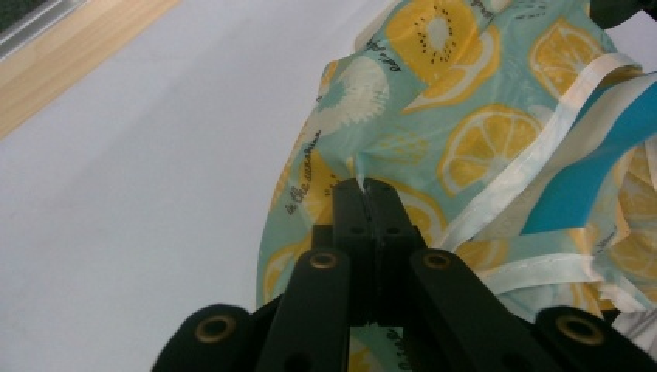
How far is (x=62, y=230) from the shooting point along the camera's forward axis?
284 millimetres

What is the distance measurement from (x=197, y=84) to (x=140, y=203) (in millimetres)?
127

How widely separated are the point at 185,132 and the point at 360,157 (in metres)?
0.25

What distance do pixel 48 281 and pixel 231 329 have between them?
1.014ft

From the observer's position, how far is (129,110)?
31.5 centimetres

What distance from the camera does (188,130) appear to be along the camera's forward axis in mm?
322

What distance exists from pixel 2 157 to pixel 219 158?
7.03 inches

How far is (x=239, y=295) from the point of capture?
30.0cm

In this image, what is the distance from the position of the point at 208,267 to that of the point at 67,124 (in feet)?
0.60

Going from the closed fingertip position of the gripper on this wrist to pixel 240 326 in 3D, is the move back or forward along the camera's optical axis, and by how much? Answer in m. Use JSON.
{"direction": "back", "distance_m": 0.050}

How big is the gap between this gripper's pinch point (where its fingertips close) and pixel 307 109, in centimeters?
25.6

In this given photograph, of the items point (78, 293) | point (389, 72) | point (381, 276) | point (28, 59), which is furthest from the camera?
point (28, 59)

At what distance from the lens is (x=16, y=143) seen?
0.955ft

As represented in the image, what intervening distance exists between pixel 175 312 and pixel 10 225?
15.4 cm

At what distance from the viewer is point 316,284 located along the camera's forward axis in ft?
0.21

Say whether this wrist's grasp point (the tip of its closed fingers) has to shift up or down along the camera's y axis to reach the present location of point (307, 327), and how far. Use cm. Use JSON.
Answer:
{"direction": "down", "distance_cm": 2.8}

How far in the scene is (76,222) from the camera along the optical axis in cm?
28.7

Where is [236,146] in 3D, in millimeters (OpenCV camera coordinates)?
(-90, -39, 328)

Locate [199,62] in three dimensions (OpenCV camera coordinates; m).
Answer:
(-0.131, -0.125, 0.338)

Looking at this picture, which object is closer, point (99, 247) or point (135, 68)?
point (99, 247)

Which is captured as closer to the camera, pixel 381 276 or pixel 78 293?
pixel 381 276

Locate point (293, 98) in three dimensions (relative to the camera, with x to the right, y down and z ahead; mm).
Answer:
(-37, -92, 350)

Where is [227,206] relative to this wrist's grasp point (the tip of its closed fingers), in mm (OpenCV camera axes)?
(-100, 24, 206)

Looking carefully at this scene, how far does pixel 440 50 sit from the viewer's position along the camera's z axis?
5.53 inches

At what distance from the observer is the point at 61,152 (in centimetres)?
29.6

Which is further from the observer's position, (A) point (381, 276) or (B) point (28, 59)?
(B) point (28, 59)

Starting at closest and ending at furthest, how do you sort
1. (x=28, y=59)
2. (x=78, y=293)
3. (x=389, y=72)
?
1. (x=389, y=72)
2. (x=78, y=293)
3. (x=28, y=59)
